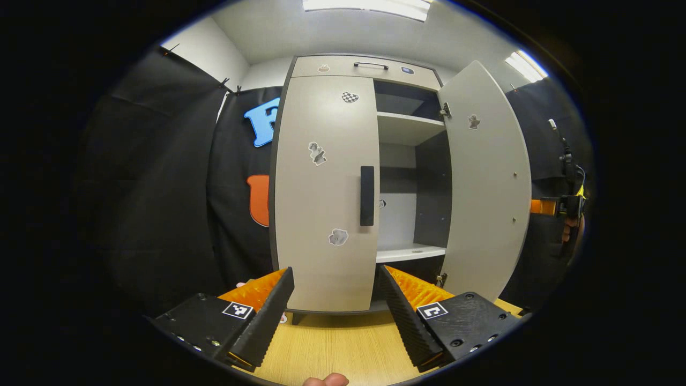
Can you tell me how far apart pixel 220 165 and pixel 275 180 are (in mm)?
641

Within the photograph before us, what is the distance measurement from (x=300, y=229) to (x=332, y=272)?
0.15 m

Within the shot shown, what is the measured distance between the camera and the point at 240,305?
2.52 inches

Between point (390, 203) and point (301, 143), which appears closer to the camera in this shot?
point (301, 143)

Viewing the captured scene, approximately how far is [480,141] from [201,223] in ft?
3.76

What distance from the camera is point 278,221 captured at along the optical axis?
1.265 feet

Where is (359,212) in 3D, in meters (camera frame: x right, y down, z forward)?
(0.040, 0.044, 0.394)

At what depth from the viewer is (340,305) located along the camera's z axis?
0.39 metres

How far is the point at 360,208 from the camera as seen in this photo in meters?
0.37

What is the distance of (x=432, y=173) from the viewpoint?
1.813 feet

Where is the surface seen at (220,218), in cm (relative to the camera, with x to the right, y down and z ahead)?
(-64.7, 13.7, 73.9)

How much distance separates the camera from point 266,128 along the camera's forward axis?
82.2cm

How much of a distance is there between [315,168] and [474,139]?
410 millimetres

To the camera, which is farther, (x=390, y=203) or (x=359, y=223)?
(x=390, y=203)

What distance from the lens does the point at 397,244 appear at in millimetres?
692

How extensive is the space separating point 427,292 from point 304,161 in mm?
374

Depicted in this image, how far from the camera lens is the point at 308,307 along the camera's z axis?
39.0cm

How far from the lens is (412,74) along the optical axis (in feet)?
1.33

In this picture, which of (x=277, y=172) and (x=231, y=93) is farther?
(x=231, y=93)

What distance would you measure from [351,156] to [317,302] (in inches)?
17.90

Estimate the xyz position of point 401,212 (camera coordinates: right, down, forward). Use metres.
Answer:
(0.249, 0.081, 0.690)
